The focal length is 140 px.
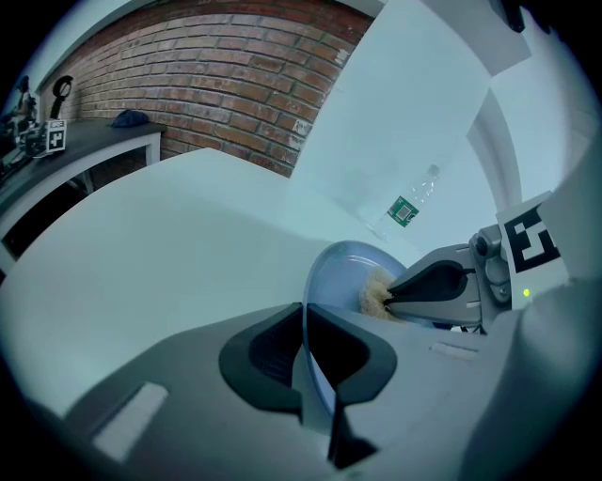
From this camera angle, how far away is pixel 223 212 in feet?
0.59

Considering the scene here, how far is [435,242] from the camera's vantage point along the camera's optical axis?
466 mm

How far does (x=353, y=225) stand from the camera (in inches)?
13.12

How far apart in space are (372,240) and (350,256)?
0.578 ft

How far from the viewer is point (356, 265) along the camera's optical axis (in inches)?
7.44

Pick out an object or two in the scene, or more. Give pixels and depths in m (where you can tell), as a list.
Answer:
- brick wall (227, 85)
- sponge (375, 294): 0.143 m
- dark side table (95, 142)
- plate (343, 273): 0.169 m

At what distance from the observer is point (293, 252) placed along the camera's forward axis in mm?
188

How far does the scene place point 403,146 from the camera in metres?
0.29

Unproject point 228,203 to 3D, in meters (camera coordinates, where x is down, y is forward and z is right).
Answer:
(-0.052, 0.198, -0.112)

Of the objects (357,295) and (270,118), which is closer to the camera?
(357,295)

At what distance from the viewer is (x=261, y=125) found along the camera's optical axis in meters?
0.43

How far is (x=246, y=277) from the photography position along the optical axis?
13.4 cm

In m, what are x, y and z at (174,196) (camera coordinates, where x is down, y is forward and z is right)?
(-0.057, 0.154, -0.178)

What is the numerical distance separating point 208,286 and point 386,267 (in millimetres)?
238

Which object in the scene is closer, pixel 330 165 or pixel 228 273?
pixel 228 273

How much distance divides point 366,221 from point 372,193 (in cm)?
8.4

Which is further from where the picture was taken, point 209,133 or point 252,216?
point 209,133

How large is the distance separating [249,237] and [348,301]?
0.467 feet
